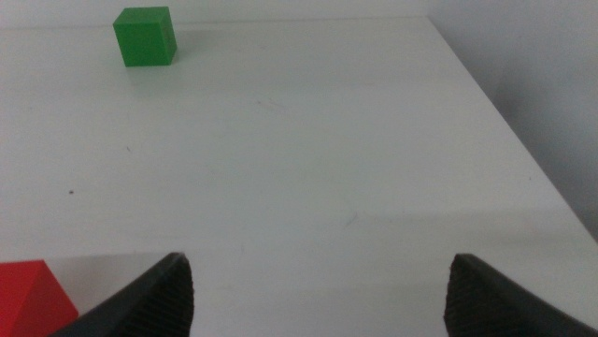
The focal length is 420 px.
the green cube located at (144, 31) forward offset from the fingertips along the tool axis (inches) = 14.7
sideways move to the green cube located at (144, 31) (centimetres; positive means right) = -17.3
